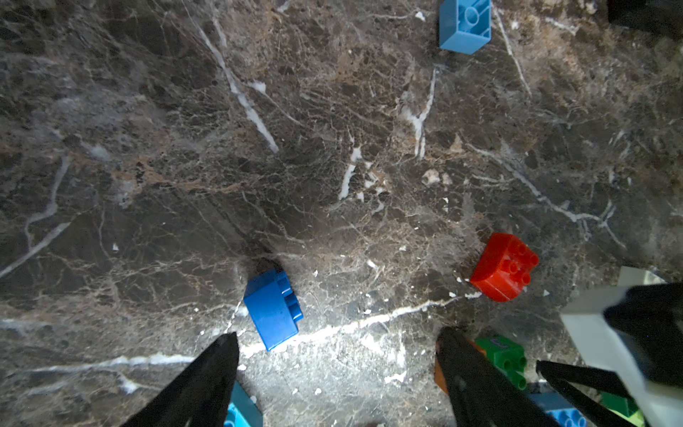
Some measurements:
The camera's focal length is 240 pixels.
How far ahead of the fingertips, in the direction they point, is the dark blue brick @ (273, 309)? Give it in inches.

Approx. 1.3 in.

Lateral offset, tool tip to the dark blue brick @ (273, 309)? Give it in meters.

Left: 0.034 m.

